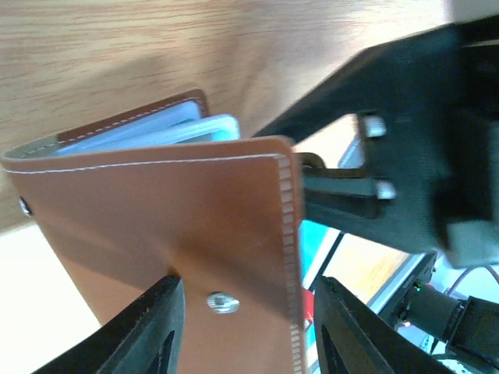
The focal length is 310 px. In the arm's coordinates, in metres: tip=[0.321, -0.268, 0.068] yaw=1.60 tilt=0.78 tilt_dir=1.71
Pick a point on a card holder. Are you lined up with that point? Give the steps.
Card holder: pixel (207, 213)
Where the gripper would land if lowered straight down: (248, 292)
Error right in the image ~ -0.009 m
Error up in the image ~ 0.027 m
Image right, in the arm's axes = (cos(yaw), sin(yaw)) = (cos(1.60), sin(1.60)) = (-0.029, 1.000)
Image up, in the arm's axes = (-sin(yaw), cos(yaw)) = (-1.000, -0.029)
Move = error right * image right + error up * image up = -0.009 * (-0.029, 1.000) + 0.027 * (-1.000, -0.029) = (-0.027, -0.010) m
Goal = tip + move = (0.321, -0.268) + (-0.027, -0.010) = (0.294, -0.278) m
Length of the move = sqrt((-0.027)**2 + (-0.010)**2) = 0.029 m
Lined up (within 0.02 m)? 0.029 >= 0.02, so no
